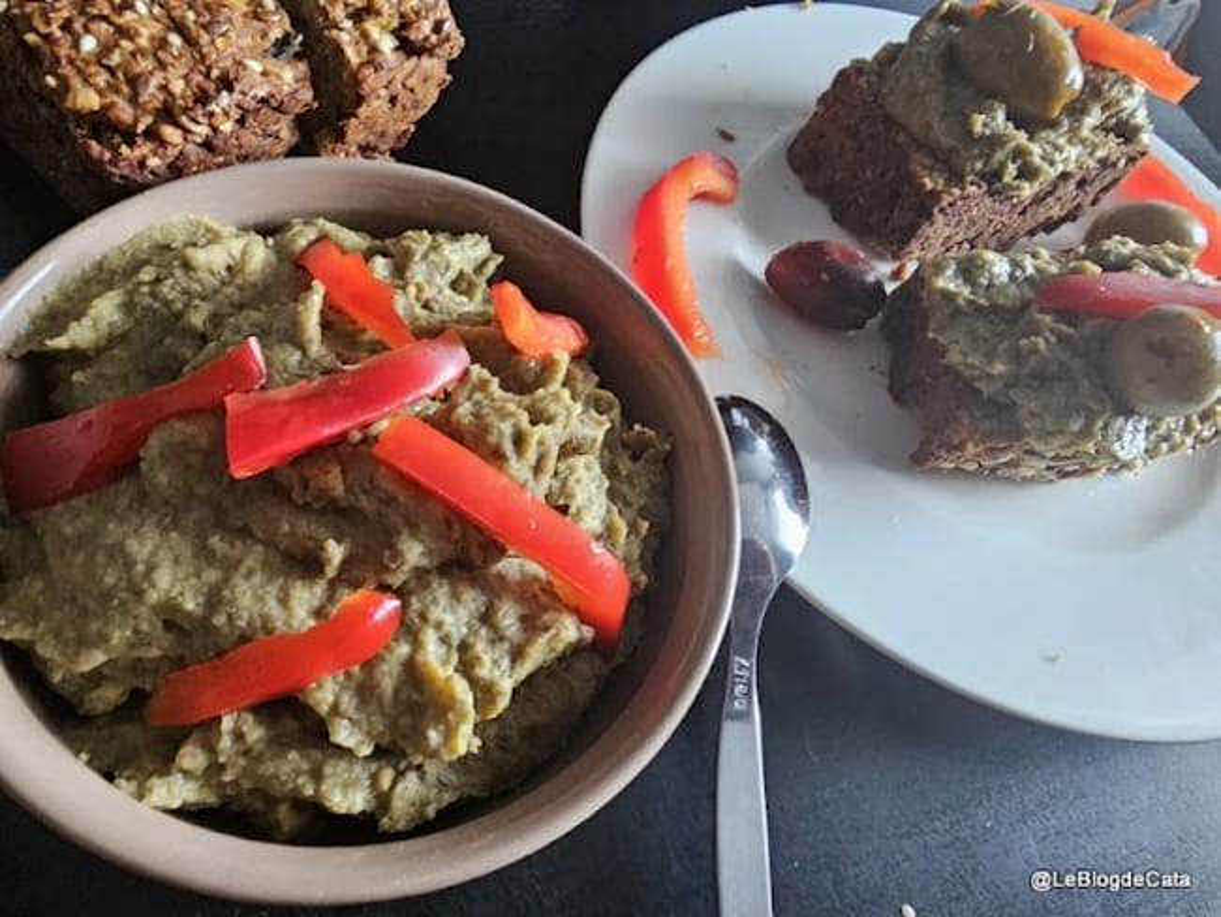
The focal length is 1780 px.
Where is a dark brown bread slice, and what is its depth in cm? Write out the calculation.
Location: (921, 185)
Endpoints: (789, 151), (1082, 211)
Apparent span = √((1082 - 789)² + (211 - 151)²) = 299 px
Real span ≈ 6.6 cm
Depth = focal length × real span / apparent span = 1780 × 6.6 / 299 = 39.3 cm
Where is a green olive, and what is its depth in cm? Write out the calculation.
Location: (1150, 226)
Endpoints: (1094, 220), (1206, 230)
Apparent span = √((1206 - 1094)² + (230 - 220)²) = 112 px
Real span ≈ 2.6 cm
Depth = focal length × real span / apparent span = 1780 × 2.6 / 112 = 41.3 cm
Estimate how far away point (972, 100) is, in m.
0.38
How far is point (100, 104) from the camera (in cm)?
30.2
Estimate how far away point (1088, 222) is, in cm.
41.9
